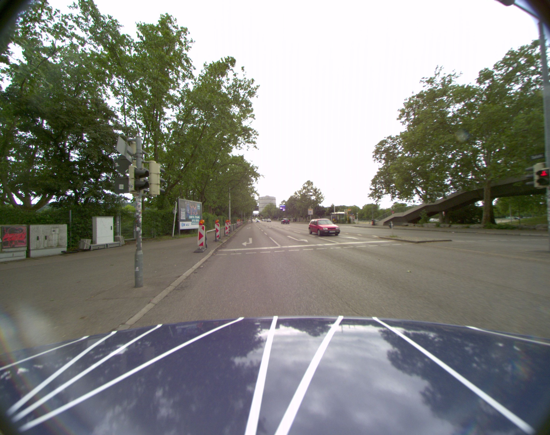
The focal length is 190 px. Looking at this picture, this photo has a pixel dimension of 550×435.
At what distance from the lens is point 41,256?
28.4ft

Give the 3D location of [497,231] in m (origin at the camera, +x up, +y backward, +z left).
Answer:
(-1.05, -16.90, -19.37)

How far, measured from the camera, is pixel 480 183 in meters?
20.1

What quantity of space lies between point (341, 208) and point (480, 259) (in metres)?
44.6

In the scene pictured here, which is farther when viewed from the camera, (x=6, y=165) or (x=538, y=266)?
(x=6, y=165)

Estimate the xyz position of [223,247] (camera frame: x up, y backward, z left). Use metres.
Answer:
(-1.76, -12.24, 3.36)

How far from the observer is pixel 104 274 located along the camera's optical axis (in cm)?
614

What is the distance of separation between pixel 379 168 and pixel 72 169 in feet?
130

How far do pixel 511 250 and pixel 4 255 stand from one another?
2086cm

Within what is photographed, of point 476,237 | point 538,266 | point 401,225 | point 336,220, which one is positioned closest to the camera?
point 538,266

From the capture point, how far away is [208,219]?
2643 cm

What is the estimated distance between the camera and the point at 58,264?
24.8ft

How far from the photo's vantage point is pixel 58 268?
23.0 ft

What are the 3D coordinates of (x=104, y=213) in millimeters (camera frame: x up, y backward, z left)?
(366, -12302, 10902)

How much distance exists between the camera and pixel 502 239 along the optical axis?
12996 mm

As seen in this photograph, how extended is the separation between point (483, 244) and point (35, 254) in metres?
21.9

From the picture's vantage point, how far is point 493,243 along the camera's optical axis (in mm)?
10499

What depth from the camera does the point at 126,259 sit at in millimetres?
8441

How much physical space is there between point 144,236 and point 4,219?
6.44m

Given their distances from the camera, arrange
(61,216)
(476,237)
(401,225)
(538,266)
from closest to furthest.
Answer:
(538,266)
(61,216)
(476,237)
(401,225)

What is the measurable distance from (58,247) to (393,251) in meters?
15.7

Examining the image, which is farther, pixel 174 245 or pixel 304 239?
pixel 304 239

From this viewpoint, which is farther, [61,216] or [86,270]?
[61,216]
